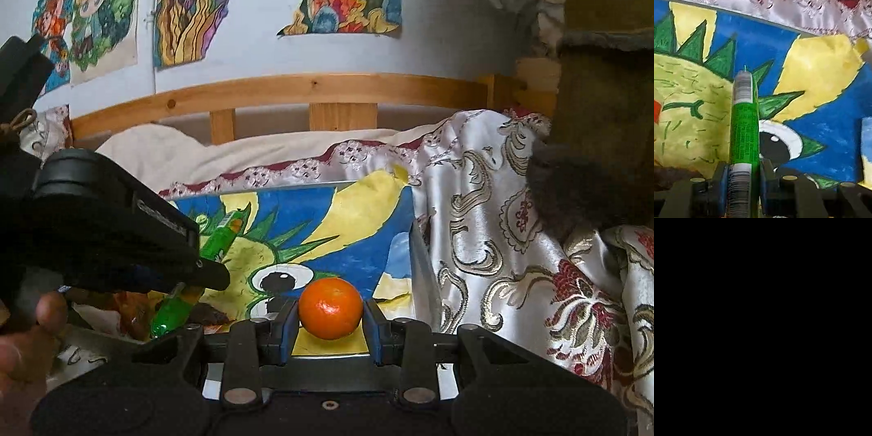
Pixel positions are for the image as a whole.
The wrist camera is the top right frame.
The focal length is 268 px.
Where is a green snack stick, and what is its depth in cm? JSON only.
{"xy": [744, 127], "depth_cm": 15.7}
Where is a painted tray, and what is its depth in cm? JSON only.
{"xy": [817, 83], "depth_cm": 29.3}
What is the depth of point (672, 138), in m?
0.200
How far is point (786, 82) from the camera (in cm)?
28.4
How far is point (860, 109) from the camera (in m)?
0.266
